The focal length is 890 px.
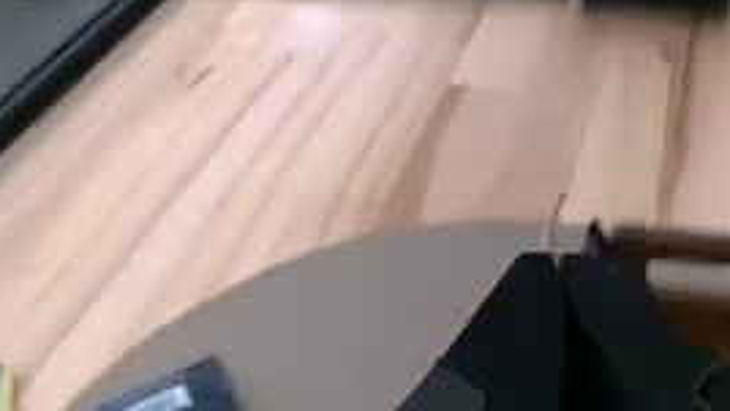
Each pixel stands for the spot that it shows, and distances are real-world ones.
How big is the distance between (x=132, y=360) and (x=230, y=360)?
0.05m

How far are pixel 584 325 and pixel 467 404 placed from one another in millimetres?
19

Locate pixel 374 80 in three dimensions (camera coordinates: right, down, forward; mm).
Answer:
(7, -79, 552)

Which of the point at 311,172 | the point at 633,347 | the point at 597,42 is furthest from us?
the point at 597,42

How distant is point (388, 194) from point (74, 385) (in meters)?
0.17

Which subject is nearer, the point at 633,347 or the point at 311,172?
the point at 633,347

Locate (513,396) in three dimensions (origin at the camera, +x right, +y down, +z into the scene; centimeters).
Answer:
(1.2, 1.5, 6.9)

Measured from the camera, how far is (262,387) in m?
0.39

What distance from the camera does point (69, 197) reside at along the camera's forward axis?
51.4 cm

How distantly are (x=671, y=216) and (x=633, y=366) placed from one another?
14.62 inches

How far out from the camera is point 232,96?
22.22 inches

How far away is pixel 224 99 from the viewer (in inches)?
22.18

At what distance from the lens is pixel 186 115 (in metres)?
0.56

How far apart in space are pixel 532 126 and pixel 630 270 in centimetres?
17.7

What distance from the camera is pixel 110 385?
40.7 cm

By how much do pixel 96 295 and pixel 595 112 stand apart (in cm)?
28.1

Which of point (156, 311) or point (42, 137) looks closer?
point (156, 311)

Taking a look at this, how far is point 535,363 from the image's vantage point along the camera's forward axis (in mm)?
75

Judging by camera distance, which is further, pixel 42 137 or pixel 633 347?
pixel 42 137

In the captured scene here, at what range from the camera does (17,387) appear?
41.8 cm

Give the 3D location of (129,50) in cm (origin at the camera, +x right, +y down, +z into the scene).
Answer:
(-16.1, -10.9, 63.0)

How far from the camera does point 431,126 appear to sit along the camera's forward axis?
1.669 feet

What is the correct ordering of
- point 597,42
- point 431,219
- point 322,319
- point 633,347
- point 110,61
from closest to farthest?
point 633,347
point 322,319
point 431,219
point 597,42
point 110,61
